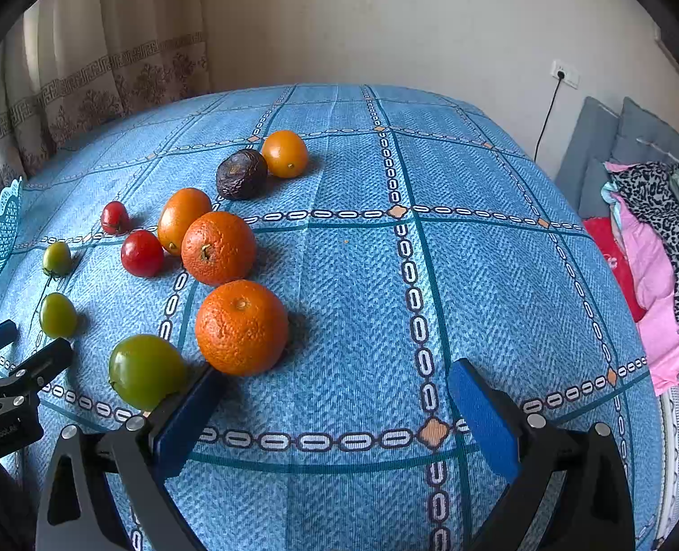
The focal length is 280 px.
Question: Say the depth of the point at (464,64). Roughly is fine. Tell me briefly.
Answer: Around 78 centimeters.

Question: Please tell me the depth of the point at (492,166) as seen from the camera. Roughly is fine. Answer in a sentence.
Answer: It's roughly 22 centimeters from the lens.

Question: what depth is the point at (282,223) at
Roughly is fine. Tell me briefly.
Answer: 17 centimeters from the camera.

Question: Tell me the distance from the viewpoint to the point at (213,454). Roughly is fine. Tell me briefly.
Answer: Roughly 9 centimeters from the viewpoint.

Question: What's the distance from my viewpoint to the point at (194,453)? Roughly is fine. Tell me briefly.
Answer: 8 centimeters.

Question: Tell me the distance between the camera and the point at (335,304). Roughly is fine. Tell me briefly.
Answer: Roughly 13 centimeters from the viewpoint.

